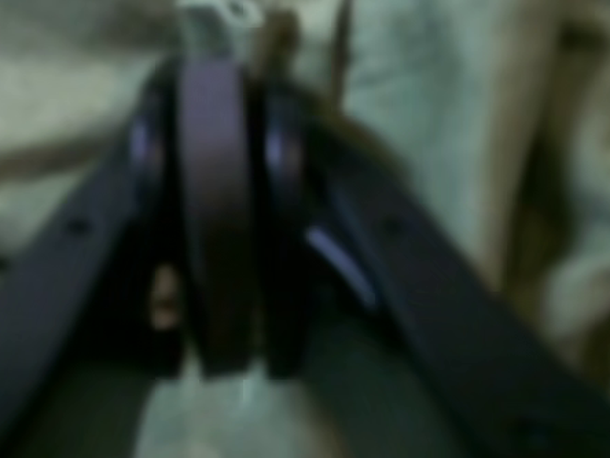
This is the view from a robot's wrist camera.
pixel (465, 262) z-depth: 8.0 cm
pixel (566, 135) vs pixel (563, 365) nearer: Pixel (563, 365)
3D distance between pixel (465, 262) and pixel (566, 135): 4.3 cm
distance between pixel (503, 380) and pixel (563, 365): 0.6 cm
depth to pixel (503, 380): 6.6 cm
